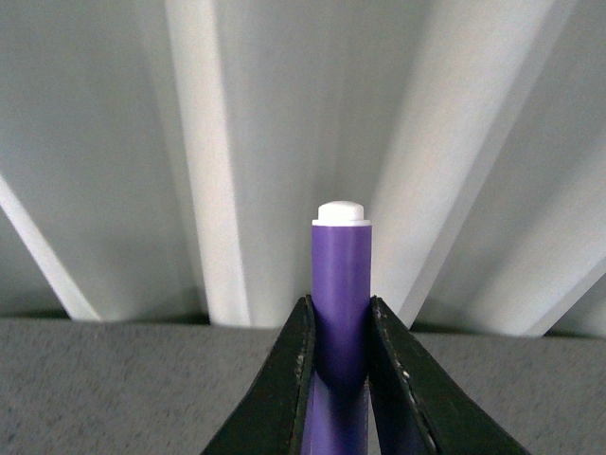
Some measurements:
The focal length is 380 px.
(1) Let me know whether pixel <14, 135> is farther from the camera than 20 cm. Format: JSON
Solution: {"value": true}
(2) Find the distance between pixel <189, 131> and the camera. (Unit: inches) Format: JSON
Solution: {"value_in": 8.8}
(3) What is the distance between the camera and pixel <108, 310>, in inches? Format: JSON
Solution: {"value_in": 15.0}
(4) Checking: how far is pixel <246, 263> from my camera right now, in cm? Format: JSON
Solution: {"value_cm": 32.1}
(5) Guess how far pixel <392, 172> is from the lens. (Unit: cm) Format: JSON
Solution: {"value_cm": 26.2}
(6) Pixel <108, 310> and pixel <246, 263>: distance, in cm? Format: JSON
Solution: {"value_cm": 17.0}
